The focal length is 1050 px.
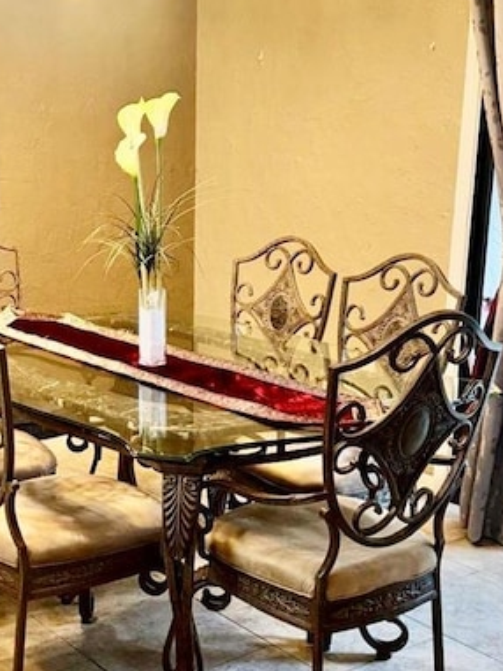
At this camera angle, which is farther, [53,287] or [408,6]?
[53,287]

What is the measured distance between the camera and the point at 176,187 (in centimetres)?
542

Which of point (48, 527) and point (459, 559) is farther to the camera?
point (459, 559)

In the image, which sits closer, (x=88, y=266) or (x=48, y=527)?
(x=48, y=527)

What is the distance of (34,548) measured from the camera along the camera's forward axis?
102 inches

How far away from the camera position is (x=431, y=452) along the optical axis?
2.49 meters

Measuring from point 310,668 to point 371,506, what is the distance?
69 cm

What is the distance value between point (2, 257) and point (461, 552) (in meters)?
2.41

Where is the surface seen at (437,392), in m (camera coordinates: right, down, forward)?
(0.42, 0.13, 2.41)

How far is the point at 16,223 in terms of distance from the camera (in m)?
4.87

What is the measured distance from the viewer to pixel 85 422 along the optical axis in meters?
2.61

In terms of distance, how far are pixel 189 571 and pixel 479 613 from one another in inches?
49.4

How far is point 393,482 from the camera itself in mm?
2461

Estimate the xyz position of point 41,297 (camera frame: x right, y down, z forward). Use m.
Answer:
(-1.00, -0.18, 5.01)

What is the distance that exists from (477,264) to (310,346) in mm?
958

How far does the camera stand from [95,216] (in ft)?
16.8

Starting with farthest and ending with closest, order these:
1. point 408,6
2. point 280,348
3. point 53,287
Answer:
1. point 53,287
2. point 408,6
3. point 280,348

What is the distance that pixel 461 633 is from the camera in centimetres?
324

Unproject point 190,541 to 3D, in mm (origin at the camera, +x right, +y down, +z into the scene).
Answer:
(-147, 500, 2520)

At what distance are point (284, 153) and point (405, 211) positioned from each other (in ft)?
2.60

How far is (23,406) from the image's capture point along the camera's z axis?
108 inches

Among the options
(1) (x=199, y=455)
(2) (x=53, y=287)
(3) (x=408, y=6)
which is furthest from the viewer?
(2) (x=53, y=287)

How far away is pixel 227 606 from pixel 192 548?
2.88ft
